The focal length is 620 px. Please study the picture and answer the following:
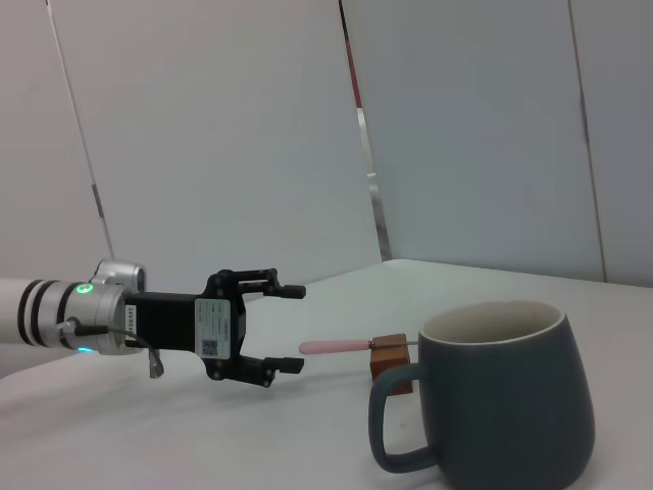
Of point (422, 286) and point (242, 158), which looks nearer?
point (422, 286)

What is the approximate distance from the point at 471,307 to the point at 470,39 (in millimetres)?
485

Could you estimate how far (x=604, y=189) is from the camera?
2.155ft

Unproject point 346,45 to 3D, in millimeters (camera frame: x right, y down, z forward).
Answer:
(20, -312, 963)

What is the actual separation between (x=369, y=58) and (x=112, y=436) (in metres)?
0.661

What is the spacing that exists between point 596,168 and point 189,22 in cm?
55.8

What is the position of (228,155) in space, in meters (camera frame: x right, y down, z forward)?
(-0.152, -0.131, 0.891)

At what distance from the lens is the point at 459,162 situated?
837mm

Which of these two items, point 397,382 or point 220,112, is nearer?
point 397,382

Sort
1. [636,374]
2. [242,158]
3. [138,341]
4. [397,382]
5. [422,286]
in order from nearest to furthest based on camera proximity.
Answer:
[397,382]
[636,374]
[138,341]
[422,286]
[242,158]

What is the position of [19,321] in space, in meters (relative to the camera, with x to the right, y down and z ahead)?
(-0.254, 0.061, 0.507)

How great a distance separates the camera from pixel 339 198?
3.204 feet

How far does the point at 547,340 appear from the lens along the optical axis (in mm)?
314

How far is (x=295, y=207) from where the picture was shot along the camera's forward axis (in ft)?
3.100

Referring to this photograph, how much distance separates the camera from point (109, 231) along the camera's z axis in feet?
2.727

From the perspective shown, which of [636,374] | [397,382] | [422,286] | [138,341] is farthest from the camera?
[422,286]

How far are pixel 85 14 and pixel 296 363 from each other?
1.811ft

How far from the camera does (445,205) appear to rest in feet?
2.911

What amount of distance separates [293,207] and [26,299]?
19.02 inches

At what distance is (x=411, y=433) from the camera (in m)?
0.423

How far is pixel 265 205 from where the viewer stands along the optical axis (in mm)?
924

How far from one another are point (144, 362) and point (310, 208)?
0.362 m
